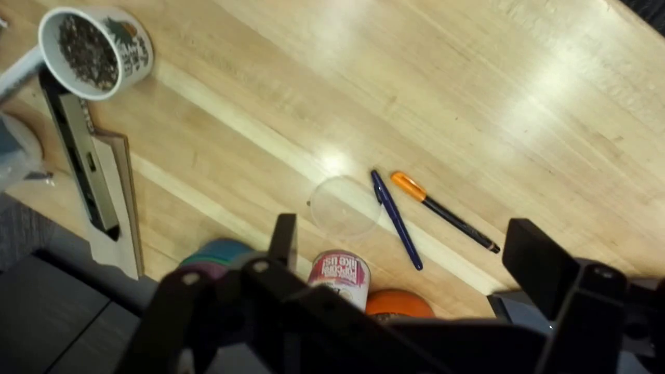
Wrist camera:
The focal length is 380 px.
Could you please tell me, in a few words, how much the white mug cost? Sorry, the photo can't show that.
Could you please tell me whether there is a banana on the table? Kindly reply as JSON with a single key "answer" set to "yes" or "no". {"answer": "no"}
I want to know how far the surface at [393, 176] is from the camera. 394 millimeters
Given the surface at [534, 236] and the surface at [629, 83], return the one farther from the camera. the surface at [629, 83]
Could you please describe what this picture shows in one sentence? A robot's black gripper is seen above a light wooden table with two pens, a clear round disc, a can, a white mug with dark contents, and a few other items around the edges.
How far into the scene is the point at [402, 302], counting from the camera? 453 millimeters
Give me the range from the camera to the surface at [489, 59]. 325 millimeters
